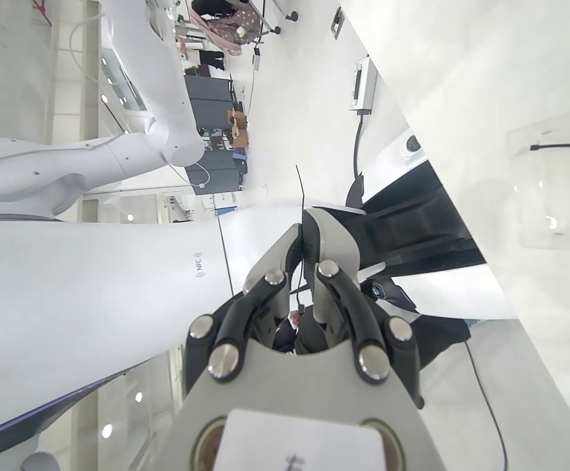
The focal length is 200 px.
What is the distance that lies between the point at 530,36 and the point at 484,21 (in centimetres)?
4.6

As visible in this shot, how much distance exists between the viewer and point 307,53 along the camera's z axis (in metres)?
1.671

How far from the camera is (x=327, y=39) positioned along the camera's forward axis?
1414mm

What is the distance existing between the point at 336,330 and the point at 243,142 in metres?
4.549

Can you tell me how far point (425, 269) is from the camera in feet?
2.010

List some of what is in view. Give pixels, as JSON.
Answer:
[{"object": "zip tie", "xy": [302, 192]}]

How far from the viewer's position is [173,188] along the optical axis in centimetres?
500.8

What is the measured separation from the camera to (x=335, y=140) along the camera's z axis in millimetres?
1500

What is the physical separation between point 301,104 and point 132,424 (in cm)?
636.1

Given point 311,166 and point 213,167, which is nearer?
point 311,166

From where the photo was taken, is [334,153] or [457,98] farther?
[334,153]

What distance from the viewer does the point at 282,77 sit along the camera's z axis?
7.157ft

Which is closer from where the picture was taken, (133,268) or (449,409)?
(133,268)

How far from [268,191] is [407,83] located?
127.26 inches

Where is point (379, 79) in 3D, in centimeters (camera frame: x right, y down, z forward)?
(41.6, -75.8, 106.7)

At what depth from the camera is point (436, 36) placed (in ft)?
0.727

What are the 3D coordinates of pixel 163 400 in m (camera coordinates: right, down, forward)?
(-2.850, 3.695, 4.066)

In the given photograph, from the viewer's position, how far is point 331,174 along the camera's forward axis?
63.51 inches
